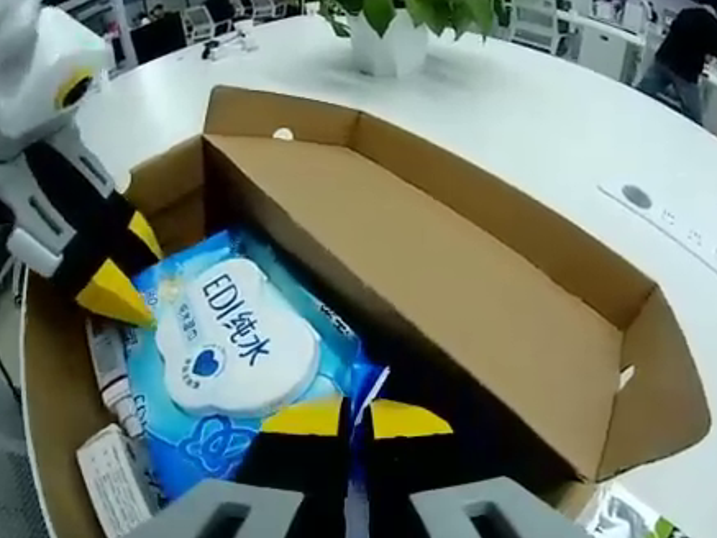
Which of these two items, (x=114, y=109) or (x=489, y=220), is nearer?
(x=489, y=220)

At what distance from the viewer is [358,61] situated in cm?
55.7

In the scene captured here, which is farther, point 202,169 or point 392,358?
point 202,169

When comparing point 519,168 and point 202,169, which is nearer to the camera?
point 202,169

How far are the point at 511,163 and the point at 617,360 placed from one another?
25.4 centimetres

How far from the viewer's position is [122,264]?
19.2 centimetres

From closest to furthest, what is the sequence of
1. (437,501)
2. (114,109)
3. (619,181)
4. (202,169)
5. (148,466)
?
(437,501) < (148,466) < (202,169) < (619,181) < (114,109)

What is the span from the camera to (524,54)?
27.08 inches

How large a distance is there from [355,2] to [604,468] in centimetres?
58.4

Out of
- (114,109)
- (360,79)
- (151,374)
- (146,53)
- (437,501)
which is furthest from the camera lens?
(146,53)

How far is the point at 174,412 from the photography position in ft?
0.43

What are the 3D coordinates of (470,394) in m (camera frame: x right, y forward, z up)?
(0.035, 0.101, -0.040)

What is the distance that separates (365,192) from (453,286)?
0.328 ft

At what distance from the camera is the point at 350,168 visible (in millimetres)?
262

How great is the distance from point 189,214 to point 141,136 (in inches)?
14.31

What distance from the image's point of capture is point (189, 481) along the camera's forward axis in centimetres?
10.8

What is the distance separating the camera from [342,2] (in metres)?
0.42

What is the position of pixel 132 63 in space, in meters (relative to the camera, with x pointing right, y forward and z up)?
(-1.323, 1.419, 1.172)

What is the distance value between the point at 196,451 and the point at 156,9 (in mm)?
6535

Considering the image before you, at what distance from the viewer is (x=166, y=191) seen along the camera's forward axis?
0.741ft

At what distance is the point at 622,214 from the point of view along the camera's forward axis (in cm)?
27.0

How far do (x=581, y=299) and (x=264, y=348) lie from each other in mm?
196

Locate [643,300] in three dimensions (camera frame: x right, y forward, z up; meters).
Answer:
(0.180, 0.163, -0.024)
